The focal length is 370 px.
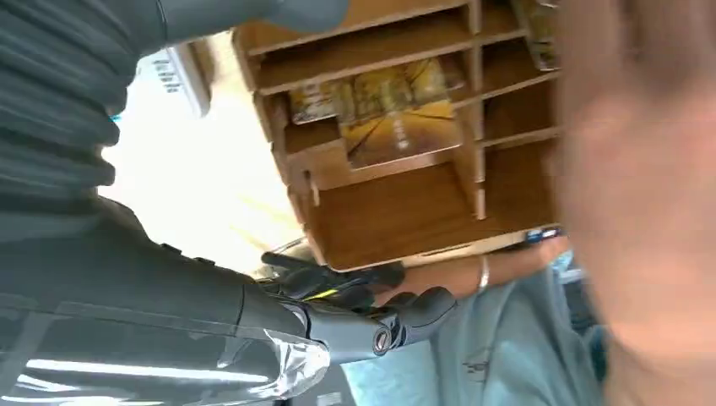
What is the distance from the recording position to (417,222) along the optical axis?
257 millimetres

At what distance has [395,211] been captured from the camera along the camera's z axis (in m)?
0.27

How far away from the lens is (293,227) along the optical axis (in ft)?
1.44

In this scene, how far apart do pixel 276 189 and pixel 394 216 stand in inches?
5.85

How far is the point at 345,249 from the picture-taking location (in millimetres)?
265

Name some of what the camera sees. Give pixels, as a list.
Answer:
- card [398,118]

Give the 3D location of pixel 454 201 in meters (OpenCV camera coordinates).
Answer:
(0.067, -0.003, 0.255)

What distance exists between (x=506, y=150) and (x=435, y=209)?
0.215 feet

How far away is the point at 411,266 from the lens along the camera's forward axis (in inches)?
22.78

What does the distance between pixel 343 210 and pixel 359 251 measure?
0.04 m

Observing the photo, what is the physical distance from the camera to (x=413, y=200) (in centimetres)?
26.5

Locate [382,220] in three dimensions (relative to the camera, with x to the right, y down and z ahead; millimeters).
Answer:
(17, 11, 266)

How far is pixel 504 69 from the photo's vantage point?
16.6 cm

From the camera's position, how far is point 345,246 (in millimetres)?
266
